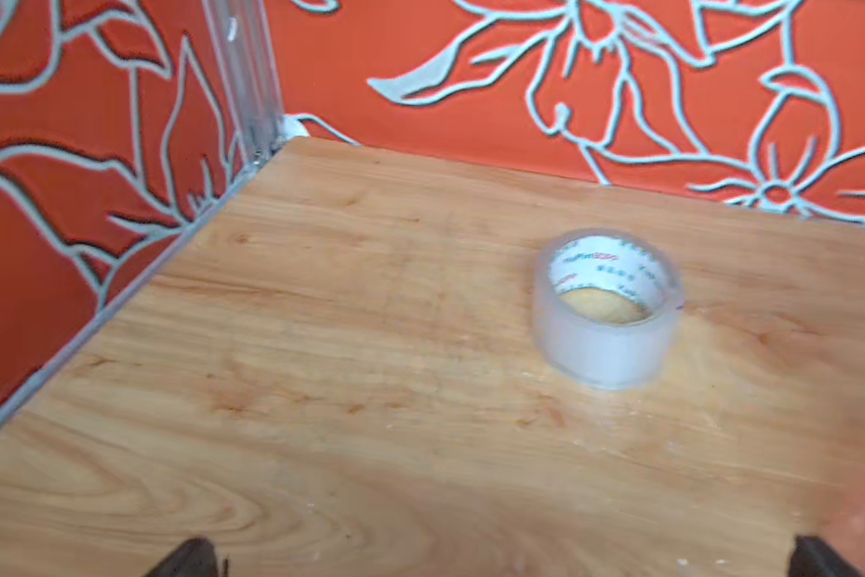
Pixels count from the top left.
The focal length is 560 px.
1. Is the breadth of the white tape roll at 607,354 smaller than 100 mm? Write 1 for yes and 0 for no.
1
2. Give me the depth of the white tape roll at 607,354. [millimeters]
319 mm
